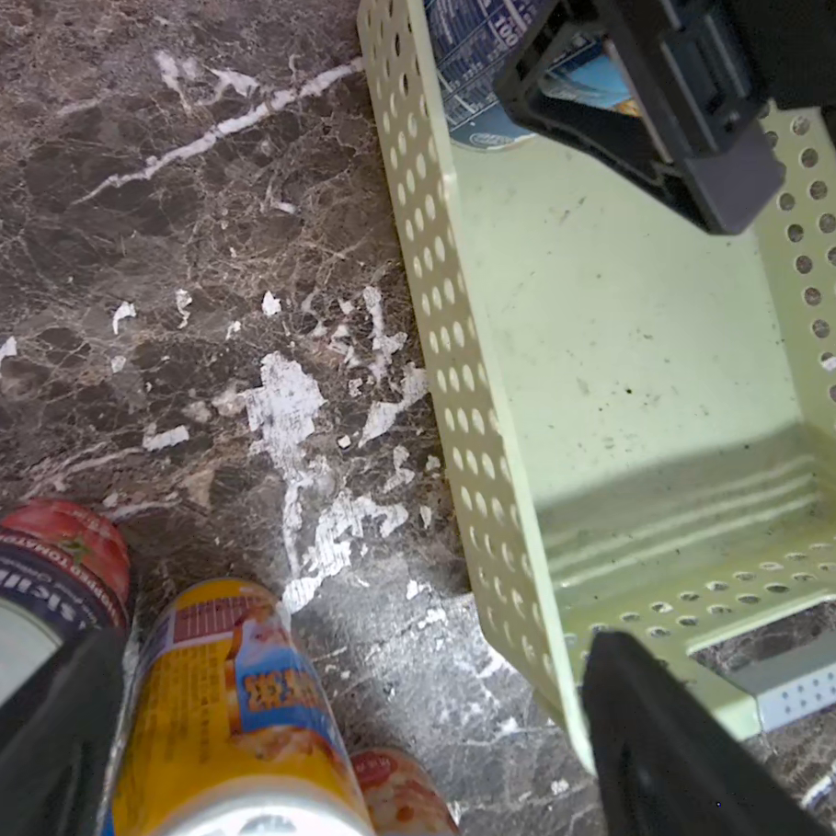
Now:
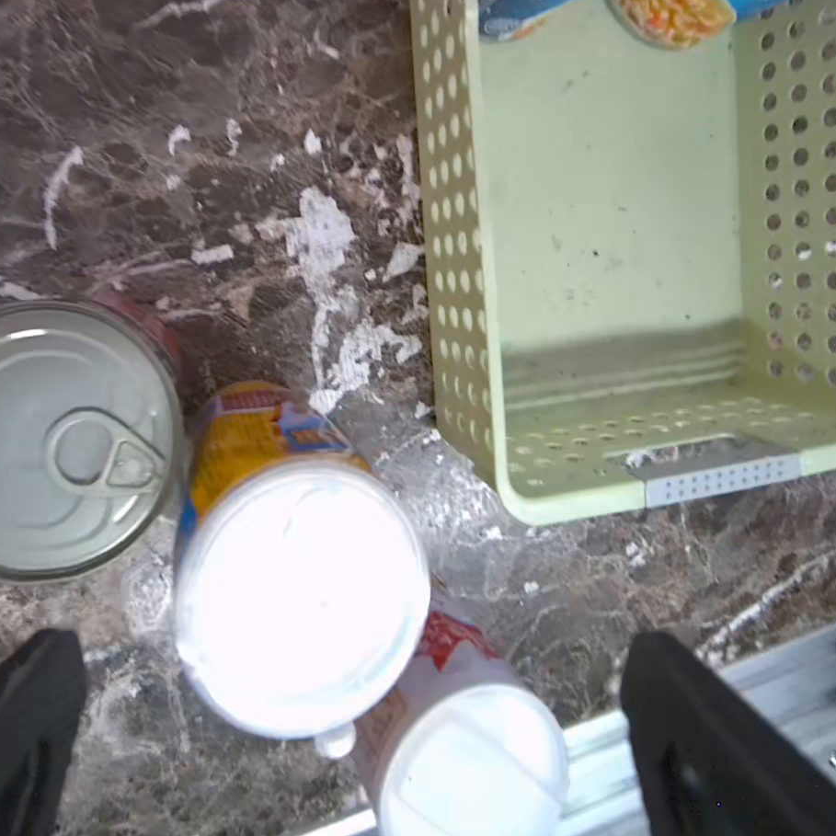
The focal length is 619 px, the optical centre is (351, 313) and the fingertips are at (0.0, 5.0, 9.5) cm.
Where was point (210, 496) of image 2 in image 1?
out of view
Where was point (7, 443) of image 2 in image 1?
out of view
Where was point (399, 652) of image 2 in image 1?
out of view
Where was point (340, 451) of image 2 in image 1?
[300, 727]
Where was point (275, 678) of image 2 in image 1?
out of view
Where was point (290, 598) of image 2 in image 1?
out of view
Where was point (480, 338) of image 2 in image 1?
[516, 536]
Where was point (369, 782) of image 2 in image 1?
out of view
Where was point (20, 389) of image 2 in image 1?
out of view
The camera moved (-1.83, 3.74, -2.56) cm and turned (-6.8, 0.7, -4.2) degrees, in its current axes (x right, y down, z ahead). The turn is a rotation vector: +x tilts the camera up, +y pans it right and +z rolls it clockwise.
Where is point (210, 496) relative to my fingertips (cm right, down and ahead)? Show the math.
Same point in image 1: out of view, so can't triangulate
Estimated depth ≈ 16.4 cm
Right of the camera ≈ -3.7 cm
Down from the camera ≈ 4.5 cm
From the fingertips = (right, down, depth) - fingertips = (-3.7, 4.5, 16.4) - (0.0, 5.0, 9.5) = (-3.7, -0.5, 6.9) cm
Would closing now pinch that exact spot? no
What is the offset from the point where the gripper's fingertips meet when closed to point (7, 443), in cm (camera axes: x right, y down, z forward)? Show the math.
Same point in image 1: out of view, so can't triangulate
Estimated depth ≈ 17.1 cm
Right of the camera ≈ -9.5 cm
Down from the camera ≈ 3.4 cm
From the fingertips = (right, down, depth) - fingertips = (-9.5, 3.4, 17.1) - (0.0, 5.0, 9.5) = (-9.5, -1.6, 7.6) cm
Would closing now pinch that exact spot? no
